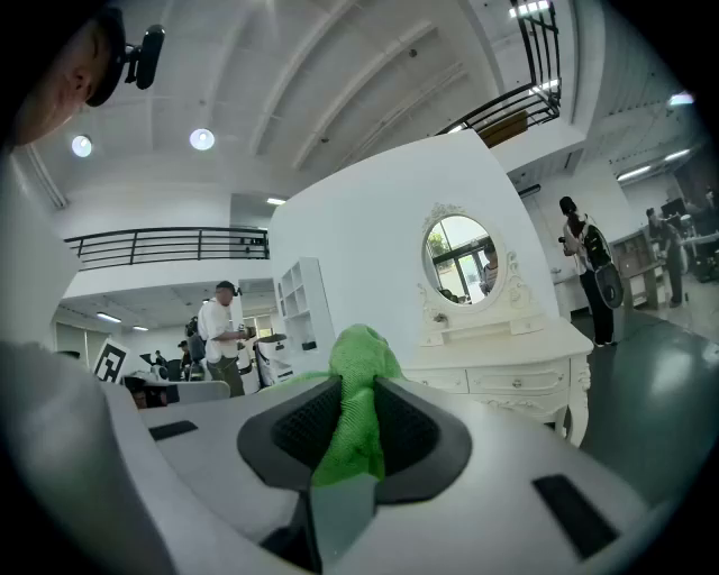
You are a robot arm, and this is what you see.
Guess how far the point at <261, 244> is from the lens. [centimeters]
377.3 cm

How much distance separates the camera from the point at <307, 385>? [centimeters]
8.9 cm

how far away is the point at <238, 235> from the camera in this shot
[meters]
3.505 m

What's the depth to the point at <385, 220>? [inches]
53.0 in

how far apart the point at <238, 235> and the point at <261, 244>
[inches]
23.8 in

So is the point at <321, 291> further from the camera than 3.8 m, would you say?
No

